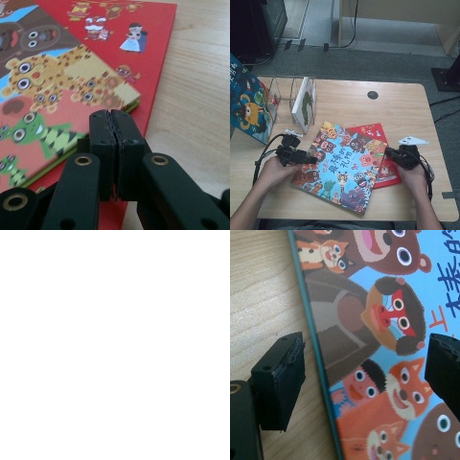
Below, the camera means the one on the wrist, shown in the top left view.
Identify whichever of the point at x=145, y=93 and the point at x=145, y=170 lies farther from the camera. point at x=145, y=93
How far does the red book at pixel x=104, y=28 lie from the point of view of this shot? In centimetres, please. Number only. 16.2
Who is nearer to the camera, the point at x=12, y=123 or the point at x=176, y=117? point at x=12, y=123
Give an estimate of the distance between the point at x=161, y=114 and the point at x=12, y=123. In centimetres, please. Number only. 9.0
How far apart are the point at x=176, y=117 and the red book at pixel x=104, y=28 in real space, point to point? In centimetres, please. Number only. 8.8
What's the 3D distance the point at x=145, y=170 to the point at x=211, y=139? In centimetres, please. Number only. 7.4
